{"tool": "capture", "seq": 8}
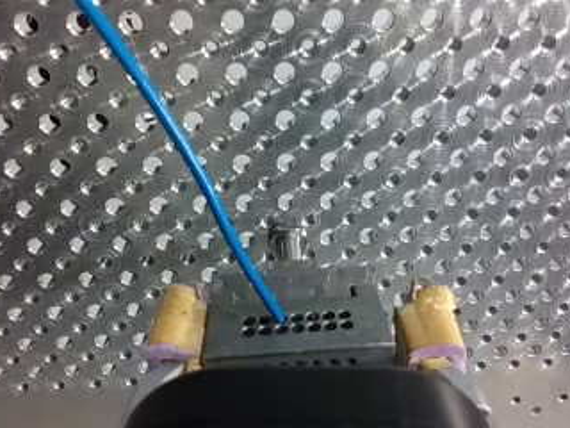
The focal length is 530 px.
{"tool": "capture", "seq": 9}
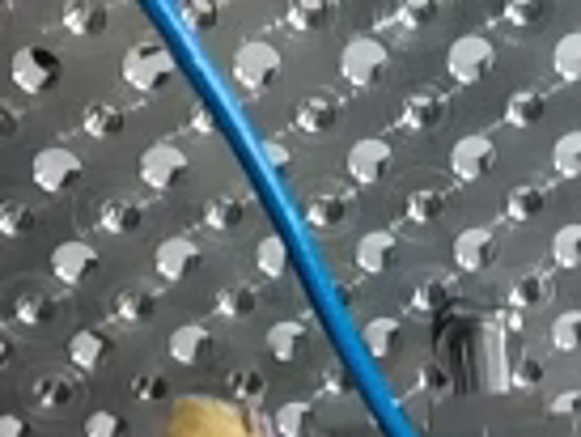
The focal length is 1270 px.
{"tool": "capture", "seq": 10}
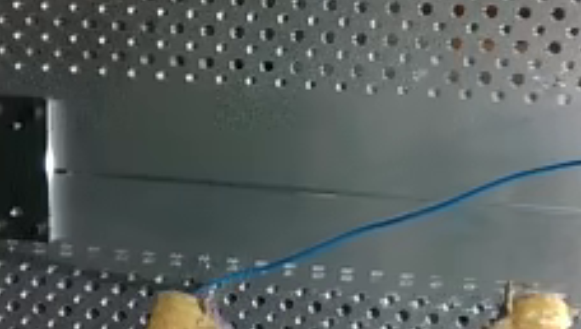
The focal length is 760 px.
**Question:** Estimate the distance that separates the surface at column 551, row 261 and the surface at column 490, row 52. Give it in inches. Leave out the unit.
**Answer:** 5.5

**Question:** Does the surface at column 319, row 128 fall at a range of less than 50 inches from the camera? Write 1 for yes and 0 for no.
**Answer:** 1

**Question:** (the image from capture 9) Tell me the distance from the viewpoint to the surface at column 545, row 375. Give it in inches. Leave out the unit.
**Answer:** 10.5

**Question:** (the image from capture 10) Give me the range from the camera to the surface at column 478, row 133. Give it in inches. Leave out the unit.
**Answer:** 18.9

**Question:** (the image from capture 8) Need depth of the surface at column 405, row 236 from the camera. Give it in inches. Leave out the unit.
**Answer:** 10.5

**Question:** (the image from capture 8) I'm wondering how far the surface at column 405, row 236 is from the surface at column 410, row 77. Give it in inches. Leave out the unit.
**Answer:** 3.1

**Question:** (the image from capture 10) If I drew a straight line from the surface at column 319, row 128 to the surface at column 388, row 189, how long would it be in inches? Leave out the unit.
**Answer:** 2.4

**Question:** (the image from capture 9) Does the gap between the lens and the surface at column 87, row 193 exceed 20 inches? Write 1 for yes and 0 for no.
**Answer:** 0

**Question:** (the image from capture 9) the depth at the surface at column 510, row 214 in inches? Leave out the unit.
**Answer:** 9.9

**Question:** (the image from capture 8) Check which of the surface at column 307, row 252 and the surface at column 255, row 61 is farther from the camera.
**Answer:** surface at column 307, row 252

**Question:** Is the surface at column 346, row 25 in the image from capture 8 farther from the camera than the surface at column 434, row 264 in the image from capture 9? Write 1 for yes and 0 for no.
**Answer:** 0

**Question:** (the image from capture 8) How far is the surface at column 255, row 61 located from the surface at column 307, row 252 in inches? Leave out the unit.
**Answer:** 3.8

